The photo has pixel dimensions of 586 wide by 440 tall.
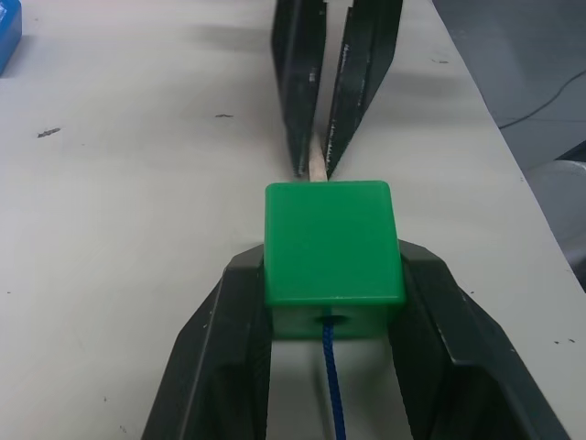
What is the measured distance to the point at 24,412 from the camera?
3.22 inches

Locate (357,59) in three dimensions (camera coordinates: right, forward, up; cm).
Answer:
(1.9, 10.4, 4.7)

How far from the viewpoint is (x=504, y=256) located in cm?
10.6

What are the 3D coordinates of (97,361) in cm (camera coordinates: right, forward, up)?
(-4.8, 8.8, -3.5)

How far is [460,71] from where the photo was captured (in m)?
0.15

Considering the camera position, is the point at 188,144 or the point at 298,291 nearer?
the point at 298,291

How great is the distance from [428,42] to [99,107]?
0.472ft

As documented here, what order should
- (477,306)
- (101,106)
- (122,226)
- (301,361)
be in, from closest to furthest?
(477,306) < (301,361) < (122,226) < (101,106)

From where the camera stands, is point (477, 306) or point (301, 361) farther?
point (301, 361)

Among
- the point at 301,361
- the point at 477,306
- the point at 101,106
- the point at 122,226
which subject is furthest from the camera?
the point at 101,106

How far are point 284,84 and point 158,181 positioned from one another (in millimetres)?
51

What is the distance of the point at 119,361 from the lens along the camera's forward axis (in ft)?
0.29

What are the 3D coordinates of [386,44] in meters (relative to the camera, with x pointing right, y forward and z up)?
(0.028, 0.106, 0.052)

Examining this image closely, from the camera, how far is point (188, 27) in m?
0.17

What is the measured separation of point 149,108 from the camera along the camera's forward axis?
136 mm

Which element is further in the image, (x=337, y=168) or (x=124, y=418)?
(x=337, y=168)

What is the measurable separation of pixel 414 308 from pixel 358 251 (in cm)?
1.5

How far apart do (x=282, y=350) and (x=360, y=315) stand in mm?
25

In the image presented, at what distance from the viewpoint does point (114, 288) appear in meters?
0.10

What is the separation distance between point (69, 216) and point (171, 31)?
4.00 inches

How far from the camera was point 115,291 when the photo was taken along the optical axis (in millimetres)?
97

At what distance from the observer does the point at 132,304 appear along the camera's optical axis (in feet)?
0.31

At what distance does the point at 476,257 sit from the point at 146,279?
0.313 feet
